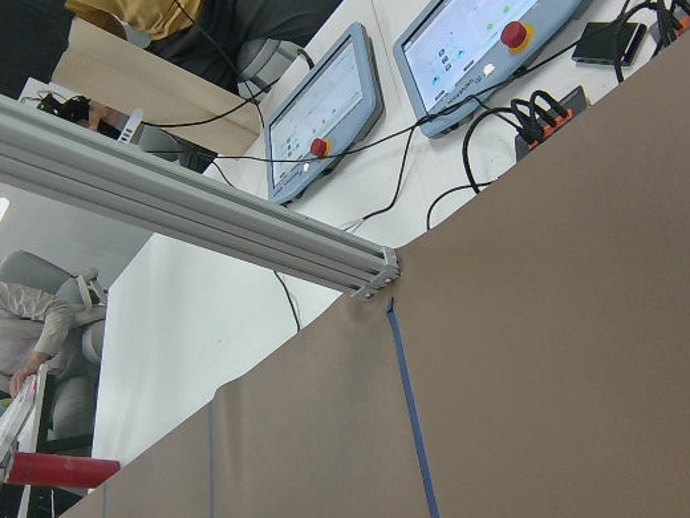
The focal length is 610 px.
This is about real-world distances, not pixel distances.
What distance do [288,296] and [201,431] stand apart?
0.255 meters

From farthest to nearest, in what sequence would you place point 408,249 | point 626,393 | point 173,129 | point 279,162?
point 173,129 → point 279,162 → point 408,249 → point 626,393

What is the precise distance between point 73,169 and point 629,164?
0.438 meters

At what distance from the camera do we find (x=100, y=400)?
161.8 centimetres

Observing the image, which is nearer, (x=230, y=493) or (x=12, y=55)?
(x=230, y=493)

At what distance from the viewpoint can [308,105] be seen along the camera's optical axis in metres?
1.109

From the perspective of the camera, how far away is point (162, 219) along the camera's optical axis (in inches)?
21.17

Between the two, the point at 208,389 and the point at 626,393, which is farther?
the point at 208,389

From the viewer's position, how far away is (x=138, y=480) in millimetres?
1054

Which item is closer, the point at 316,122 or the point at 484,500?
the point at 484,500

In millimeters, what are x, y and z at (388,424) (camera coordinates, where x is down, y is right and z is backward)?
(167, 44, -619)

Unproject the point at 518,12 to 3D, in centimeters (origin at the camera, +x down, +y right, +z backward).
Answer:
(-30.0, 21.1, -74.6)

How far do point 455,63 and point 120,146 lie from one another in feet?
1.605

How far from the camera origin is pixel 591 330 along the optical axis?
0.474 meters

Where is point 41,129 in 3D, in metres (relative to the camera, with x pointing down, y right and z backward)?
(-0.095, -0.222, -0.455)

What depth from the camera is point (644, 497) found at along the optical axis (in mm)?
409

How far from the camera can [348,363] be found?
0.695m

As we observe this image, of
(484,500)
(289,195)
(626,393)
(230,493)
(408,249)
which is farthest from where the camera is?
(289,195)

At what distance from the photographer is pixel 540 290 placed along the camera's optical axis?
1.707ft

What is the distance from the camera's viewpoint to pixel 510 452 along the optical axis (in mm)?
500

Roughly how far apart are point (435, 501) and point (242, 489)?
13.31 inches

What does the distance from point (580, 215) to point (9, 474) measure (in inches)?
49.91

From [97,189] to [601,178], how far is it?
41.1 centimetres
